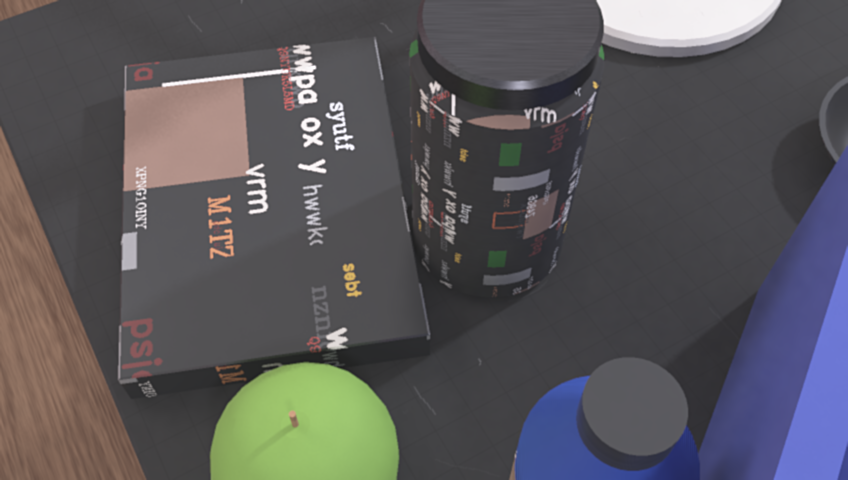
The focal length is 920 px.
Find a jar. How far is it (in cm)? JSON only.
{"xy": [499, 135], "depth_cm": 33.9}
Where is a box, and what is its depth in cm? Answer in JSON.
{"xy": [262, 219], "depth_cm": 44.6}
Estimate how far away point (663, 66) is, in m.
0.531
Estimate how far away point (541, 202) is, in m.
0.381
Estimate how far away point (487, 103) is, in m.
0.330
